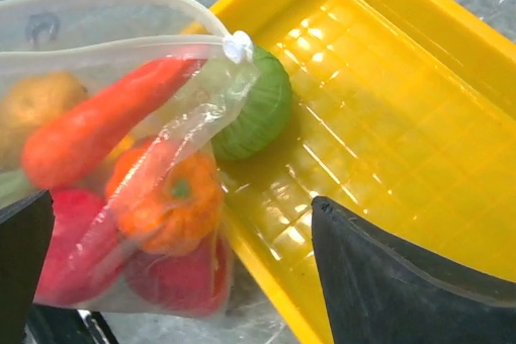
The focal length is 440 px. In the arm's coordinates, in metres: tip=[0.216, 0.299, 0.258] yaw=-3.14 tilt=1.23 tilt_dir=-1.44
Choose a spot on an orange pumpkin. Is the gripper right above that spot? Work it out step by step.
Orange pumpkin: pixel (165, 203)
Going straight down, the gripper lands at: (289, 263)
Offset right in the image ≈ -0.056 m
Offset up in the image ≈ 0.028 m
Image right, in the arm's axes = (cos(yaw), sin(yaw)) = (cos(-3.14), sin(-3.14)) = (-1.000, -0.002)
Image up, in the arm's axes = (-sin(yaw), cos(yaw)) = (0.002, -1.000)
Move = offset right × image right + offset up × image up = -0.056 × (-1.000, -0.002) + 0.028 × (0.002, -1.000) = (0.056, -0.028) m
Target = tip + move = (0.216, 0.299) + (0.056, -0.028) = (0.272, 0.271) m
Distance to move = √(0.056² + (-0.028)²) = 0.063 m
Lined up (within 0.02 m)? 0.063 ≥ 0.02, so no
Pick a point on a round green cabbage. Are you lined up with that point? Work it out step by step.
Round green cabbage: pixel (258, 125)
Going straight down, the gripper lands at: (289, 263)
Offset right in the image ≈ -0.008 m
Offset up in the image ≈ 0.100 m
Image right, in the arm's axes = (cos(yaw), sin(yaw)) = (cos(-3.14), sin(-3.14)) = (-1.000, -0.002)
Image up, in the arm's axes = (-sin(yaw), cos(yaw)) = (0.002, -1.000)
Move = offset right × image right + offset up × image up = -0.008 × (-1.000, -0.002) + 0.100 × (0.002, -1.000) = (0.008, -0.100) m
Target = tip + move = (0.216, 0.299) + (0.008, -0.100) = (0.224, 0.199) m
Distance to move = √(0.008² + (-0.100)²) = 0.100 m
Lined up (within 0.02 m)? 0.100 ≥ 0.02, so no
